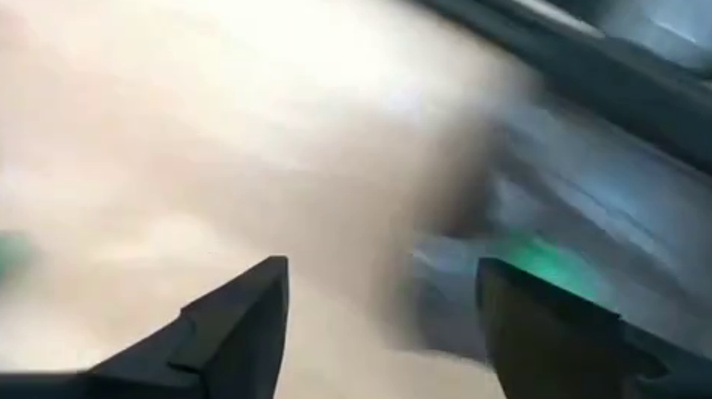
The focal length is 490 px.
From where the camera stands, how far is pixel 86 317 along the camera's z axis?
27.6 cm

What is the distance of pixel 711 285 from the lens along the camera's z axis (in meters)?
0.258

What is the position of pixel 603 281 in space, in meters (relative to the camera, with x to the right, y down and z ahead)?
(0.131, 0.043, 0.261)

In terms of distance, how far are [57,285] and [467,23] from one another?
271 millimetres

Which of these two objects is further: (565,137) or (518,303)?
(565,137)

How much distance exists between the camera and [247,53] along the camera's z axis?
0.258 m

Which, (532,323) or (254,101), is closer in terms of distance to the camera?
(532,323)

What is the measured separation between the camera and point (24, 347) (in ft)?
0.917

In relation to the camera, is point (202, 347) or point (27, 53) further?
point (27, 53)

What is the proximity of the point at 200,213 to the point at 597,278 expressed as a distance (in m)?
0.217

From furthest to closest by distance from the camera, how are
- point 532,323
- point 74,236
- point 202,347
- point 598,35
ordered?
1. point 74,236
2. point 598,35
3. point 532,323
4. point 202,347

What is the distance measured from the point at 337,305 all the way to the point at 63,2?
0.741 ft

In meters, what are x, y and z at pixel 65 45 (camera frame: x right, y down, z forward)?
(-0.162, -0.086, 0.262)

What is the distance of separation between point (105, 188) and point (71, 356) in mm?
102

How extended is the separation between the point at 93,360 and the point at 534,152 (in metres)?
0.274

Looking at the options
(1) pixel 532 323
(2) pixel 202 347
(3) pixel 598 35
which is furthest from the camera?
(3) pixel 598 35

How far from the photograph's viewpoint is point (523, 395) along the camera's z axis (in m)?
0.087

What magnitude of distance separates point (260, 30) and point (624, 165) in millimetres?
204

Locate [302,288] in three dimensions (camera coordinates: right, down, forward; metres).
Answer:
(-0.030, 0.049, 0.269)

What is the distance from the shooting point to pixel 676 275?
259mm

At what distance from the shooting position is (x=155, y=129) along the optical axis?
0.264 meters

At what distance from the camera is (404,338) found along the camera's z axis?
0.882 feet

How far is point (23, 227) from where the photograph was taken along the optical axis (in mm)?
273
